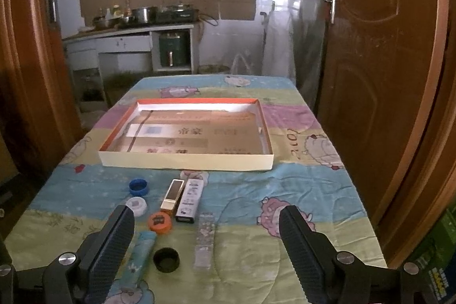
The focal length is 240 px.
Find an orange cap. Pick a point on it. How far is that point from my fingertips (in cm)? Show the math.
Where the fingertips would meet: pixel (210, 211), depth ~ 12.9 cm
Orange cap: pixel (159, 222), depth ~ 29.4 cm
Ahead = object depth - fingertip depth = 29.4 - 12.9 = 16.5 cm
Right of the fingertips ~ -6.4 cm
Down from the fingertips ~ 6.3 cm
Total distance = sqrt(ahead**2 + right**2 + down**2) = sqrt(16.5**2 + (-6.4)**2 + 6.3**2) = 18.8 cm
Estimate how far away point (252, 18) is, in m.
2.025
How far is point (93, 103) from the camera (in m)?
2.114
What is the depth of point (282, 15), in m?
1.367
